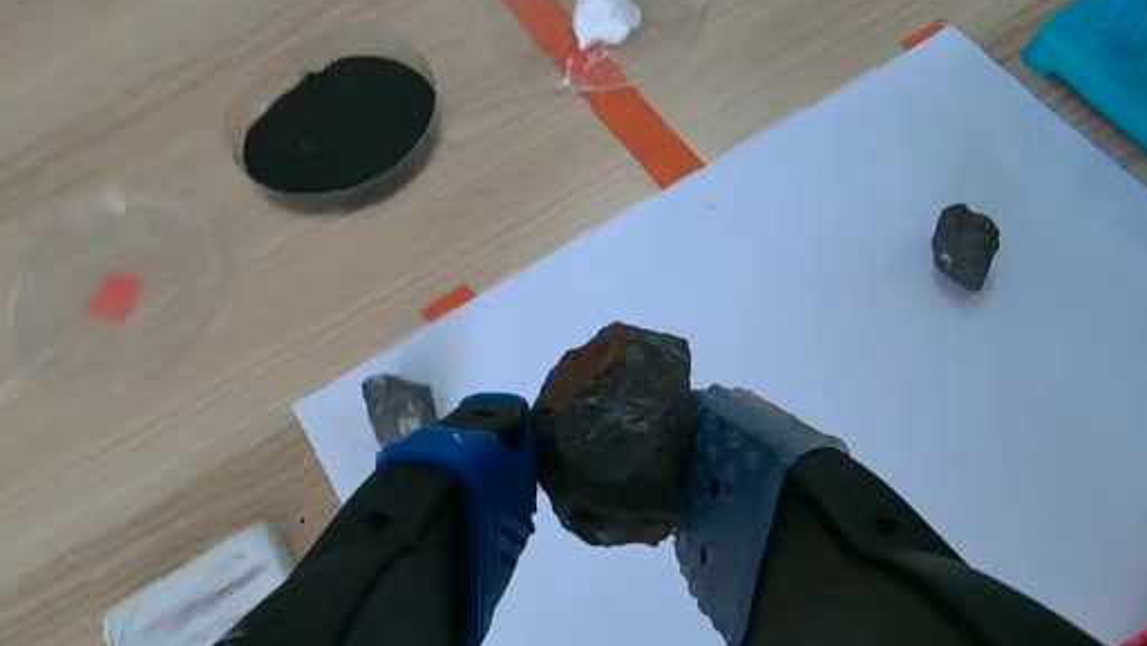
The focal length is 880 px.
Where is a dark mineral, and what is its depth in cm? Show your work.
Position in the image: (615, 410)
Edge pixels: (615, 323), (615, 544)
Apparent size = 544 - 323 = 221 px
Real size ≈ 3.4 cm
Depth = focal length · real size / apparent size = 880 · 3.4 / 221 = 13.5 cm
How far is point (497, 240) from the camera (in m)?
0.333
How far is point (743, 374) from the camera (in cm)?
29.7
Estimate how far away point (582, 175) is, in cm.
33.9
